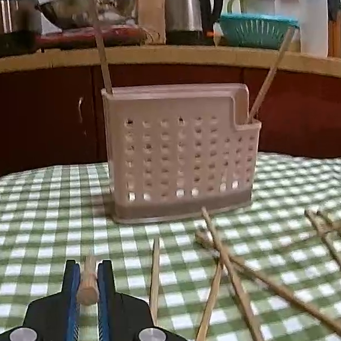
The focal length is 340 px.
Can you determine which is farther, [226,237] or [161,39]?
[161,39]

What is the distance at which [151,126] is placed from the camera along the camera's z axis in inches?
13.73

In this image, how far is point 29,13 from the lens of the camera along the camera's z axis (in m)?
0.980

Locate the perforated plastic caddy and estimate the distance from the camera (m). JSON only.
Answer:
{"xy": [180, 155], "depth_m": 0.371}

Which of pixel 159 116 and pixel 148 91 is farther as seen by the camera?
pixel 148 91

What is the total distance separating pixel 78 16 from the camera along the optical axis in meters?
0.927

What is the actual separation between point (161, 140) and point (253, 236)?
0.484 ft

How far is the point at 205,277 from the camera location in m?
0.299

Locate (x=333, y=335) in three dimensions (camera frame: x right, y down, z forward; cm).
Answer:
(14.1, 12.7, 22.8)

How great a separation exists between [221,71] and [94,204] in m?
0.488

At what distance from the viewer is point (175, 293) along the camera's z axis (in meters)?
0.279

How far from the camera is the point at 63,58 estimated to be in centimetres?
79.2

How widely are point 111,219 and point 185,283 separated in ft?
0.457

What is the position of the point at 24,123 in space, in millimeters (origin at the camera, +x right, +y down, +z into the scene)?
(-406, -138, 875)

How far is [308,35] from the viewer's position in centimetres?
101.3

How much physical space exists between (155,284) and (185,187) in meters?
0.135

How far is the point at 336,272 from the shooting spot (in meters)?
0.306
